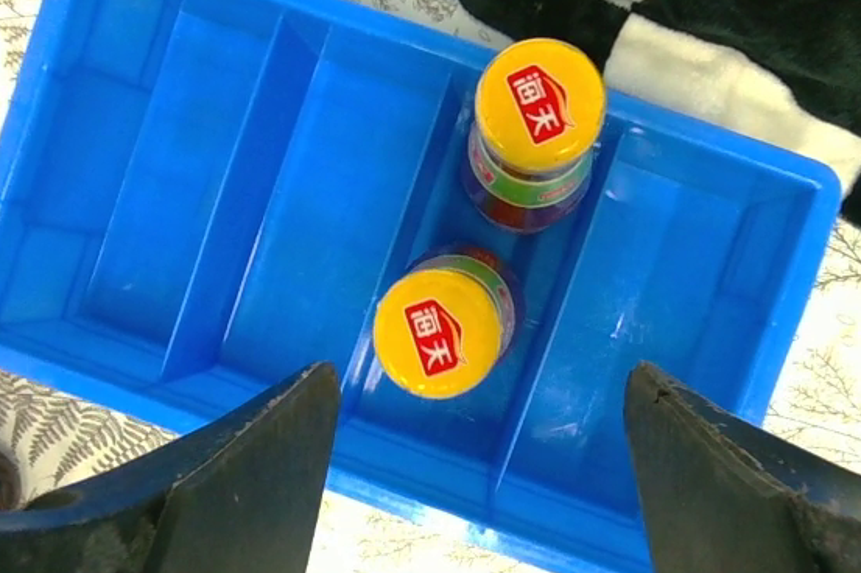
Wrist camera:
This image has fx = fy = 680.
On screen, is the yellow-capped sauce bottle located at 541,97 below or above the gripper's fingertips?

Above.

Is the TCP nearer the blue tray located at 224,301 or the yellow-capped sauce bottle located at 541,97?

The yellow-capped sauce bottle.

